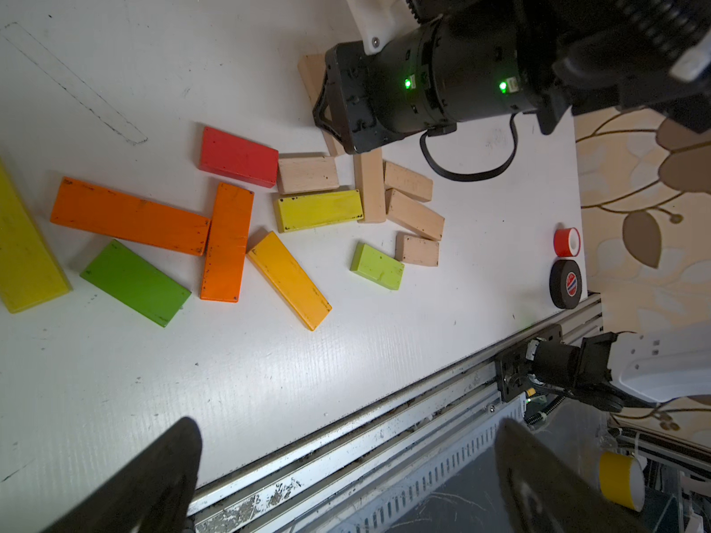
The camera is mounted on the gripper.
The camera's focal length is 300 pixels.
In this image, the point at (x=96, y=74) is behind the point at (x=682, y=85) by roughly 3.5 inches.
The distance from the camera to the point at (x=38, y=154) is 7.3 inches.
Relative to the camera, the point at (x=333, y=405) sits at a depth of 11.8 inches.
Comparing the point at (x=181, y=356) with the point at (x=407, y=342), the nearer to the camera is the point at (x=181, y=356).
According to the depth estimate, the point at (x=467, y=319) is 16.5 inches from the camera.
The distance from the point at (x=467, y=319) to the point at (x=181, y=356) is 13.7 inches.
